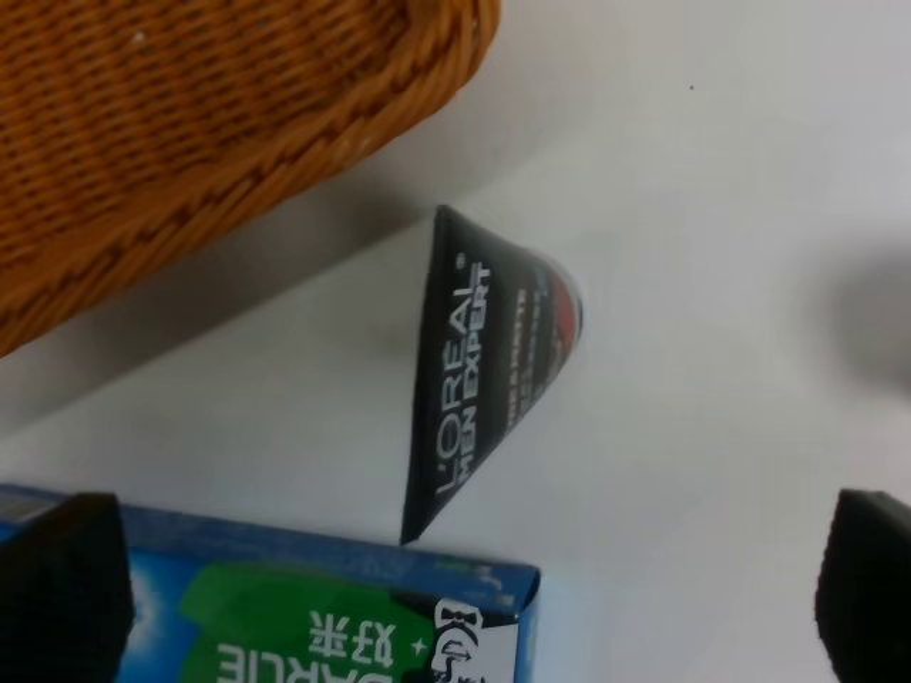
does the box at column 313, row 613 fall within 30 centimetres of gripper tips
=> yes
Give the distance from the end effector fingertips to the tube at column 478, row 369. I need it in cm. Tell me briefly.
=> My estimate: 9.4 centimetres.
